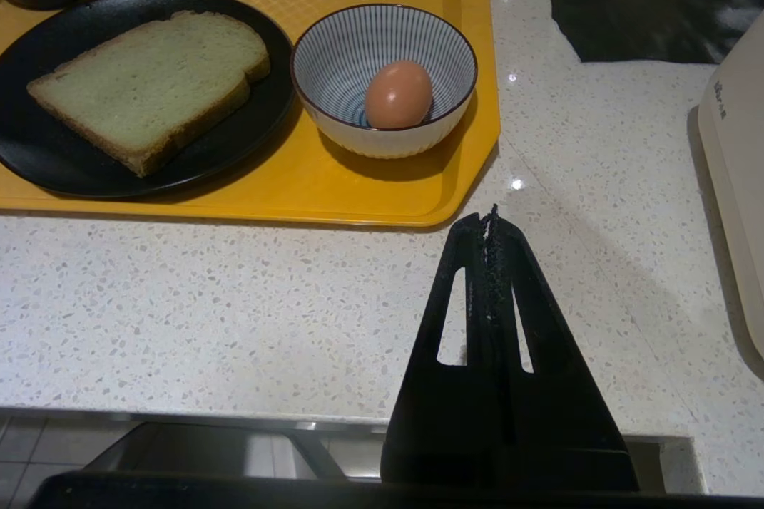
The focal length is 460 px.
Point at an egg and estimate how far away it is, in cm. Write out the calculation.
Position in the image: (399, 94)
Opposite edges: (366, 95), (432, 95)
Size in the image = 432 - 366 = 66 px
Real size ~ 4.3 cm
Distance = focal length * real size / size in the image = 460 * 4.3 / 66 = 30.0 cm
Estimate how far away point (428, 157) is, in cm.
32.4
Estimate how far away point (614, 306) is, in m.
0.285
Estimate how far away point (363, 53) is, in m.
0.321
